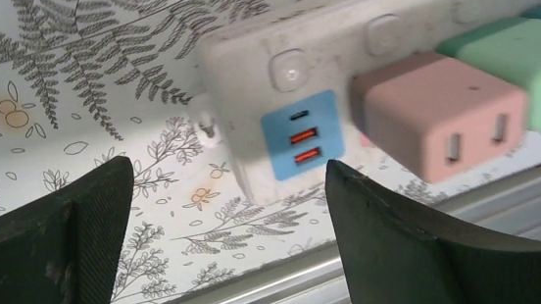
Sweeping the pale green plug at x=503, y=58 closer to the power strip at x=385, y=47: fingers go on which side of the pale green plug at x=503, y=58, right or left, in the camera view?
right

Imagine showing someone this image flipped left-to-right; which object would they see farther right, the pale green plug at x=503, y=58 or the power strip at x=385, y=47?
the power strip

